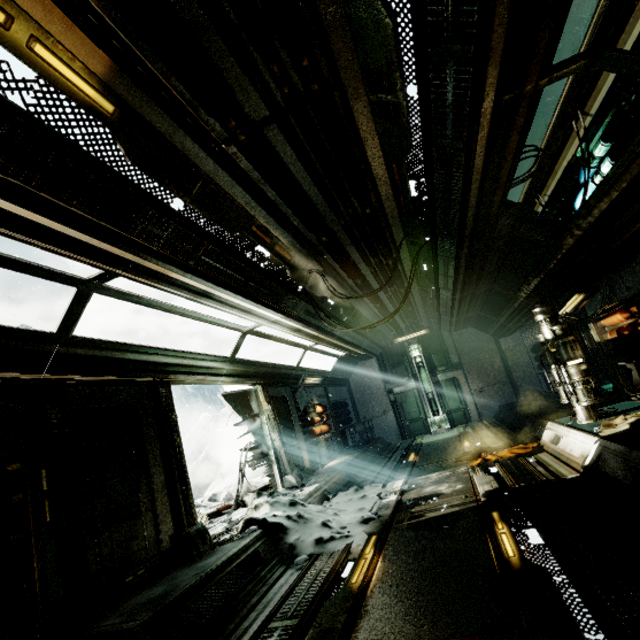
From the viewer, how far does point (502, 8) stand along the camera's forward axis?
96.7 inches

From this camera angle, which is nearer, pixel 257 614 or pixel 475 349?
pixel 257 614

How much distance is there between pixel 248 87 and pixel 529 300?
27.6 feet

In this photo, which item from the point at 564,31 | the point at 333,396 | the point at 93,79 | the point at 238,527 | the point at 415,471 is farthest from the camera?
the point at 333,396

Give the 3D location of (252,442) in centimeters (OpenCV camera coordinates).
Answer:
(-170, 315, 926)

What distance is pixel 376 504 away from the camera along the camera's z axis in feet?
22.7

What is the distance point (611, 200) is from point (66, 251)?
6.12 meters

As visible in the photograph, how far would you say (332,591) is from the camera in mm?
4125

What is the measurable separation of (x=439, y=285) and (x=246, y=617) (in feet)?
25.9

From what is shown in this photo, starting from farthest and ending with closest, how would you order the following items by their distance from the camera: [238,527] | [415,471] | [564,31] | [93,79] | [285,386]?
[285,386] → [415,471] → [238,527] → [564,31] → [93,79]

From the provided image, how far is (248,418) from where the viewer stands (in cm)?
946

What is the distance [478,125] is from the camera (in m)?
3.49

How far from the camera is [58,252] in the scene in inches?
146

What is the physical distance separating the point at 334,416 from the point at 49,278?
12.0 meters

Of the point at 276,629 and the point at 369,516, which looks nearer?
the point at 276,629

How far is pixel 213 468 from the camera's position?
69.7 ft

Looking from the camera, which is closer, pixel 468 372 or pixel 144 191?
pixel 144 191

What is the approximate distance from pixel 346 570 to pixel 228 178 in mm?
9964

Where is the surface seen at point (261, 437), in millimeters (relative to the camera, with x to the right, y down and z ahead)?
(-1523, 3115, 9611)

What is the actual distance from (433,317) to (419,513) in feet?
31.0

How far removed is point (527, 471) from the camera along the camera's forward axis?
6249mm

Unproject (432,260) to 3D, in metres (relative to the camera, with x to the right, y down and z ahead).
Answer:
(2.35, -1.22, 7.61)

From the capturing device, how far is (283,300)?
7.10 meters
